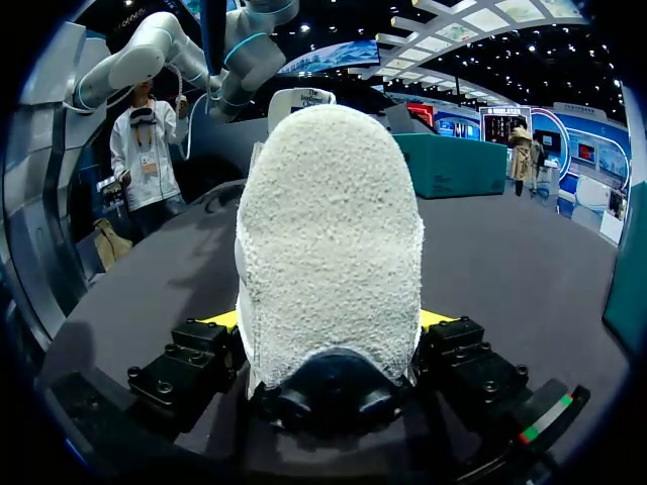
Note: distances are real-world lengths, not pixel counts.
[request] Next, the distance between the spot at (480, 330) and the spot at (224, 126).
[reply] Approximately 2.80 meters.
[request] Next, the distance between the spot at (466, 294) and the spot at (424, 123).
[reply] Approximately 3.13 meters.
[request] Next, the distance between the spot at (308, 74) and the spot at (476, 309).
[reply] Approximately 2.88 meters.
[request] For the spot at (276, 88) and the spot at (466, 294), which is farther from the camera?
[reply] The spot at (276, 88).
